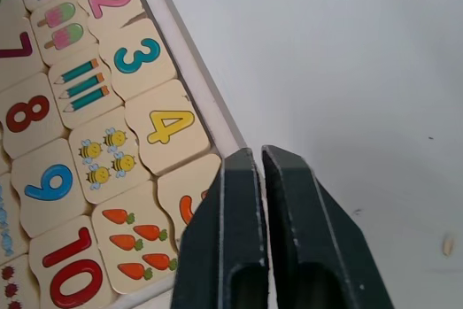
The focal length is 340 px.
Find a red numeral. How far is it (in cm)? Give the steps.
Location: (15, 126)
Endpoints: (7, 124), (48, 100)
Size in pixels = √((48 - 7)² + (124 - 100)²) = 48 px
Physical size ≈ 2.2 cm
Distance = focal length × physical size / size in pixels = 340 × 2.2 / 48 = 15.6 cm
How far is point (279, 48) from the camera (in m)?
0.147
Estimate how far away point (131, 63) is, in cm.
15.3
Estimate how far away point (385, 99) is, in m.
0.134
